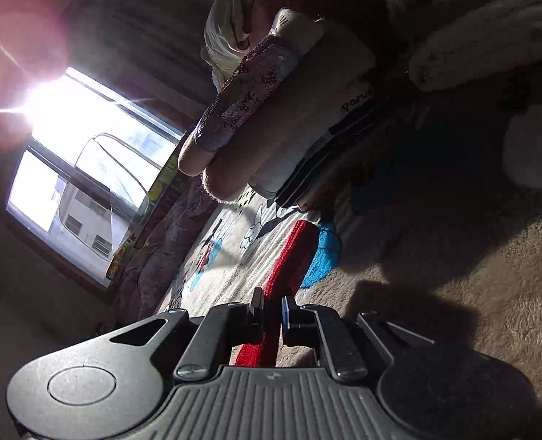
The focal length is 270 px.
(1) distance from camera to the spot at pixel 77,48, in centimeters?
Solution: The depth is 134.1 cm.
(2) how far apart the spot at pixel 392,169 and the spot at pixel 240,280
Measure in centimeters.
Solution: roughly 29.2 cm
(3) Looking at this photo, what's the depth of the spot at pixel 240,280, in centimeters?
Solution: I'd say 42.4 cm.
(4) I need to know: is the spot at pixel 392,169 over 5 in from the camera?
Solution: Yes.
